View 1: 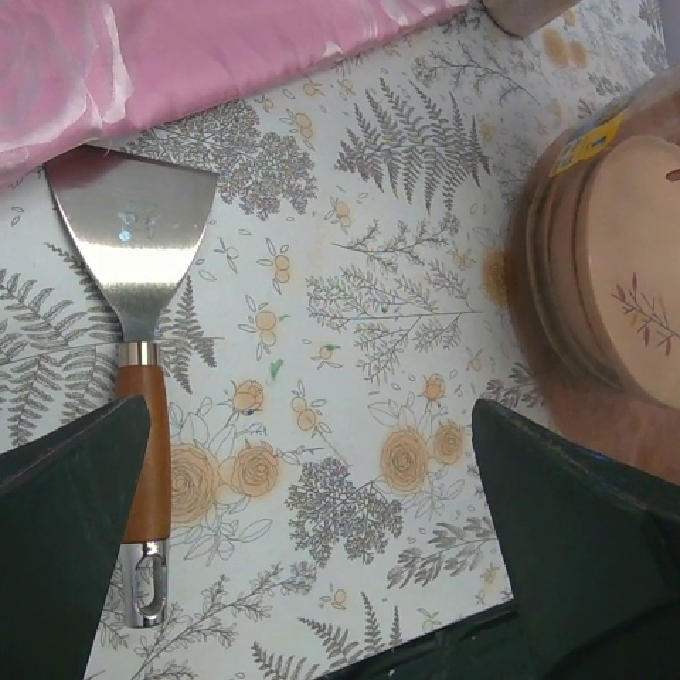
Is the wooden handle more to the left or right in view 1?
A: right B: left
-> B
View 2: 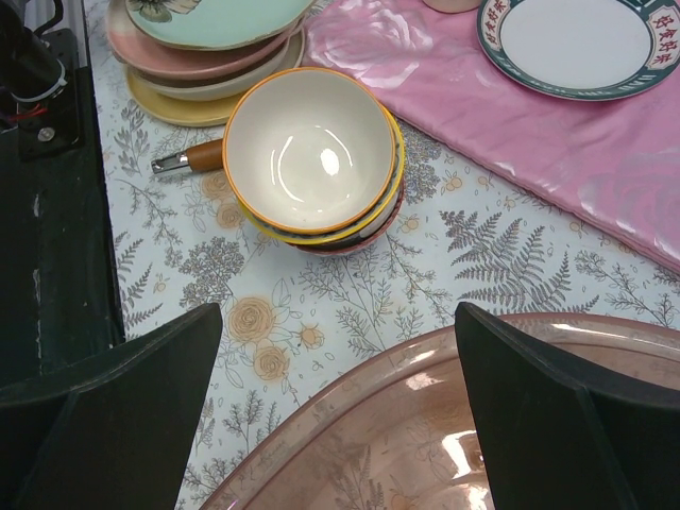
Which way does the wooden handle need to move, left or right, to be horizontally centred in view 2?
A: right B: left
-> A
